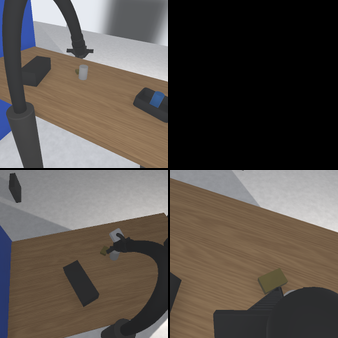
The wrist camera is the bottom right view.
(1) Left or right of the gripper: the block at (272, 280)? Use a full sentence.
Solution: The lateral correction needed for the block at (272, 280) is to the left.
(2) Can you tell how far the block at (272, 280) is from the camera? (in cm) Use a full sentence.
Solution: In this image, the depth of the block at (272, 280) is roughly 24.9 centimetres.
